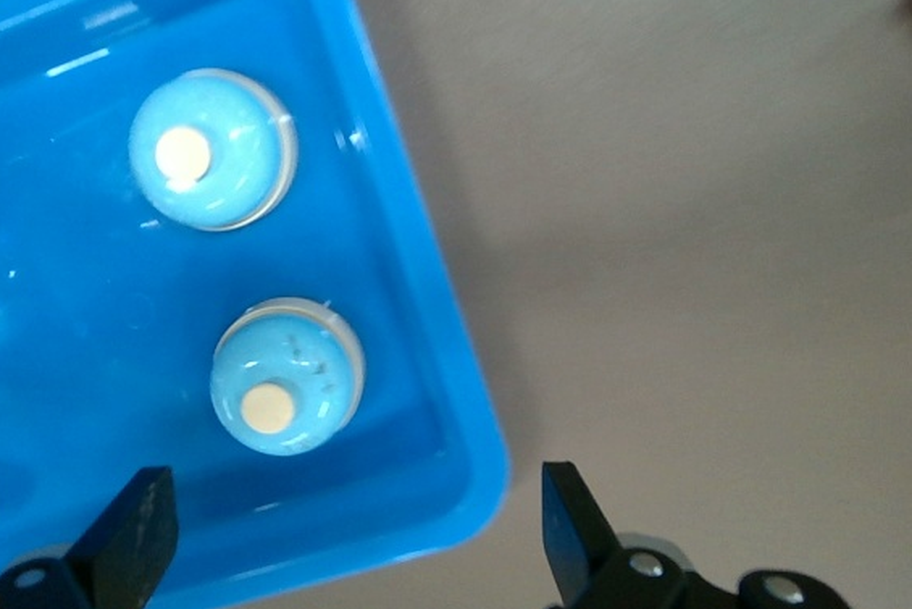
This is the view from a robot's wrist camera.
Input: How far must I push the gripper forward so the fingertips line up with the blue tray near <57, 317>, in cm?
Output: ~11.9 centimetres
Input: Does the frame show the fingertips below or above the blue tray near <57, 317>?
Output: below
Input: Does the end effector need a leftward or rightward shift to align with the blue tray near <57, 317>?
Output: left
